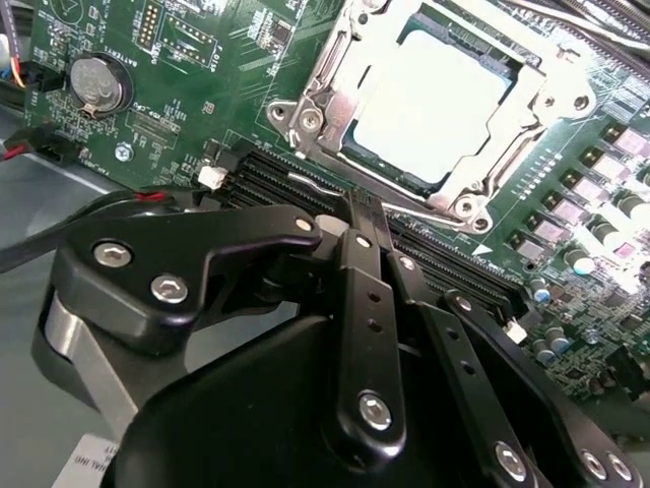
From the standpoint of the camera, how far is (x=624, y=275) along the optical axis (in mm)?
173

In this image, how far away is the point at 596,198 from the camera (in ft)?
0.513

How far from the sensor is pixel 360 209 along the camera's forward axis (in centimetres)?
14.6

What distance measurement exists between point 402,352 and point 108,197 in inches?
4.31

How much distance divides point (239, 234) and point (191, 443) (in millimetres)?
52

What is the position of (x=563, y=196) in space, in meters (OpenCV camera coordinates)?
(0.092, -0.017, 0.154)

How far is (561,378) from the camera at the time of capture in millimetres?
207

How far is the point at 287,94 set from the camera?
5.94 inches

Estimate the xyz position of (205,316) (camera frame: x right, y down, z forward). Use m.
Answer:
(-0.028, 0.018, 0.096)

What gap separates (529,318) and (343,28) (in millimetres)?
133

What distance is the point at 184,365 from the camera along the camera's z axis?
0.239 ft

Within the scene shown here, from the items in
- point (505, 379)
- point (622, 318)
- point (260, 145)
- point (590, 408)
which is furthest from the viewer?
point (590, 408)

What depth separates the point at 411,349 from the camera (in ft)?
0.310

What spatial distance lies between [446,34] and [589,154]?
0.071 m

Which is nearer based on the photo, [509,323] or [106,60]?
[106,60]

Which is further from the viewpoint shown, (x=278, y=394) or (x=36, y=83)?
(x=36, y=83)

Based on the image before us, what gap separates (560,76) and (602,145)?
0.108 feet

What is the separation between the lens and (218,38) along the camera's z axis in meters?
0.144

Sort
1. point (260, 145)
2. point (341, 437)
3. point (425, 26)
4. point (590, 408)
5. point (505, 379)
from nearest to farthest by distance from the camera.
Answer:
point (341, 437) < point (505, 379) < point (425, 26) < point (260, 145) < point (590, 408)

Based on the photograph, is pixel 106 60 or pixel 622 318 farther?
pixel 622 318

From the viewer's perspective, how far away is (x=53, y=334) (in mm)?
75

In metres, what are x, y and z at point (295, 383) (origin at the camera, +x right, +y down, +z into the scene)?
(-0.005, 0.025, 0.071)

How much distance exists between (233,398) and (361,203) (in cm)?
10.1
